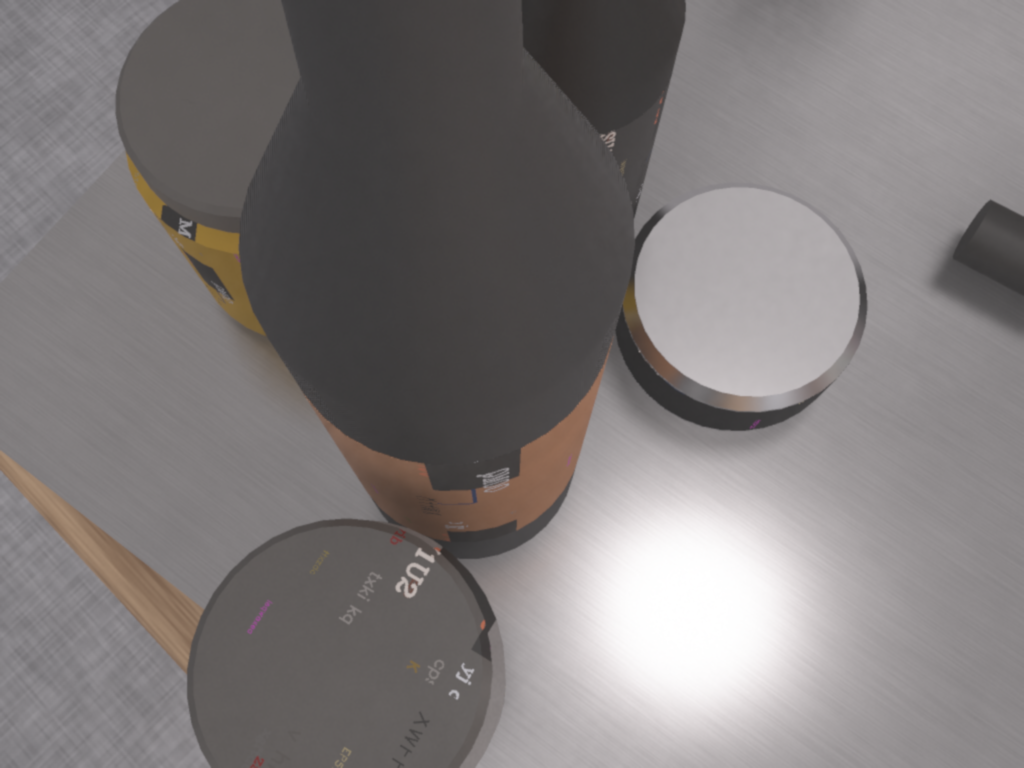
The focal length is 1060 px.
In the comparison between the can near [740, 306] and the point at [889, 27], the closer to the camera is the can near [740, 306].
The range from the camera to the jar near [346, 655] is 226 millimetres.
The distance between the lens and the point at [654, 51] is 279 millimetres.
